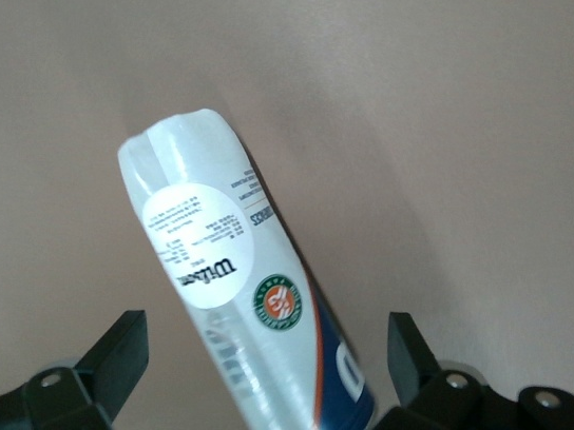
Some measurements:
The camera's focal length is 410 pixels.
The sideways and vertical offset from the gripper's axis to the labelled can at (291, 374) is 0.9 centimetres right and 4.6 centimetres down.
